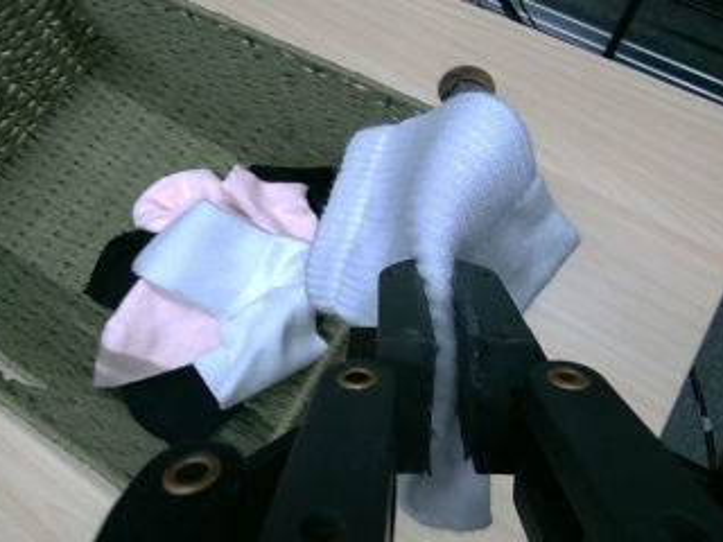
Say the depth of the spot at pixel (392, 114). 30.3 centimetres
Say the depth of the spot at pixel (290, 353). 33.3 centimetres
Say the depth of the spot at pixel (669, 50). 113.1 centimetres
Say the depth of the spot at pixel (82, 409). 30.9 centimetres
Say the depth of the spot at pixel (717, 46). 111.6 centimetres
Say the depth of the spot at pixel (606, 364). 33.8 centimetres
